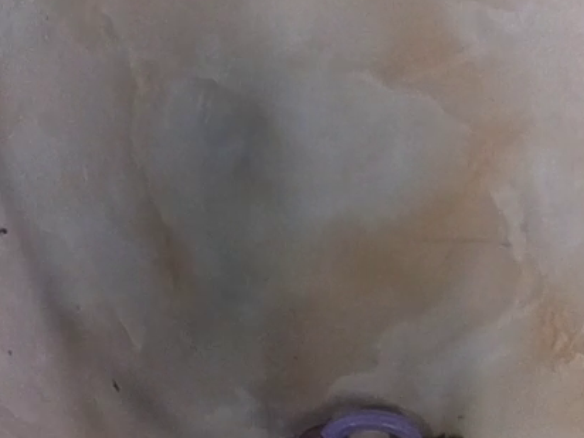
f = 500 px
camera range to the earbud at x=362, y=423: 9 centimetres
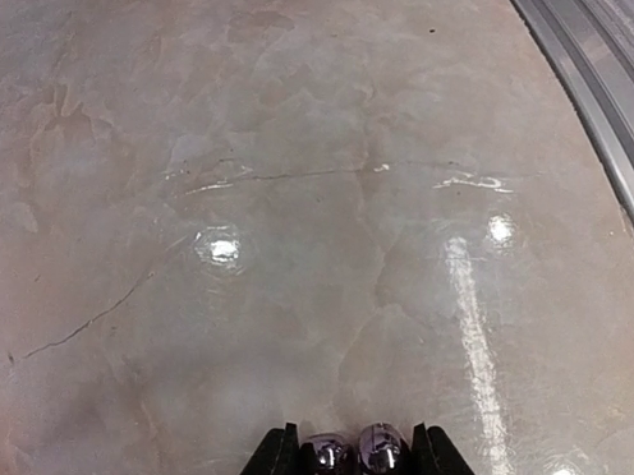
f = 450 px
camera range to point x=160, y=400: 11 centimetres
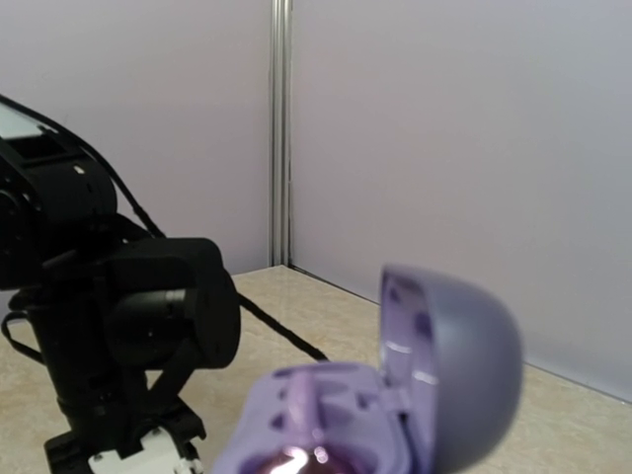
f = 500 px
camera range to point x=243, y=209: 99 centimetres
